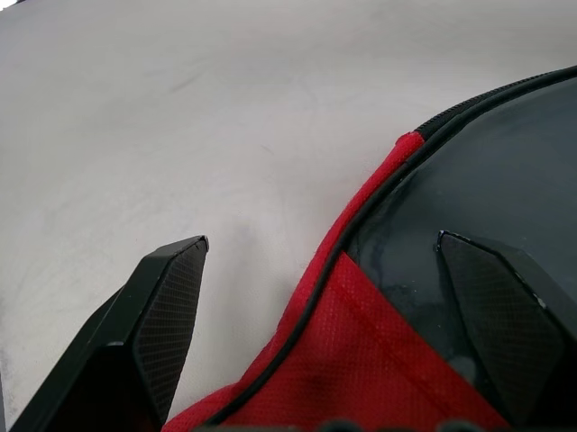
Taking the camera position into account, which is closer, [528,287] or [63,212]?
[528,287]

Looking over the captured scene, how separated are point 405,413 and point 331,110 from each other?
128mm

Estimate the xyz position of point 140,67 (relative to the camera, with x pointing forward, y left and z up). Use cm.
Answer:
(21.9, 8.9, 9.3)

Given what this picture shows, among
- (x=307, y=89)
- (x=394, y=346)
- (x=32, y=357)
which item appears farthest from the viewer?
(x=307, y=89)

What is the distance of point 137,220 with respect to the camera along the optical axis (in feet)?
0.504

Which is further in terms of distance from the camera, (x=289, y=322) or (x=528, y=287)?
(x=289, y=322)

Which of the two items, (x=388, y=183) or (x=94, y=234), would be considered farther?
(x=94, y=234)

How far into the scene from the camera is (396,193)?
0.387ft

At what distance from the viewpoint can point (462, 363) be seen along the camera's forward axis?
0.087m

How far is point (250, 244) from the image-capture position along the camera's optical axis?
0.137 meters

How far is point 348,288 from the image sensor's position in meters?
0.100

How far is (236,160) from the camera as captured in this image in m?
0.163

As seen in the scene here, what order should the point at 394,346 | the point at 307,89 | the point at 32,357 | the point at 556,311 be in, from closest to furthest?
1. the point at 556,311
2. the point at 394,346
3. the point at 32,357
4. the point at 307,89

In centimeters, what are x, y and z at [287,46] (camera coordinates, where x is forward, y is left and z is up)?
(20.1, -0.2, 9.7)

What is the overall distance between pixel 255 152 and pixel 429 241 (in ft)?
0.287

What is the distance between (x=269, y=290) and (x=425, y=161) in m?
0.068

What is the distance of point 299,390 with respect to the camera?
90 millimetres

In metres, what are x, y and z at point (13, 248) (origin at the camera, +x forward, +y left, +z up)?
(0.156, 0.120, -0.015)

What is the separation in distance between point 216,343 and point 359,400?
0.050 meters

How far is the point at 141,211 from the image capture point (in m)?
0.156

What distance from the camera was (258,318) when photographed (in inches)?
4.61

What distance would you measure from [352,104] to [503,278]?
0.114 m

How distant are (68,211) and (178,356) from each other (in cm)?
11.8
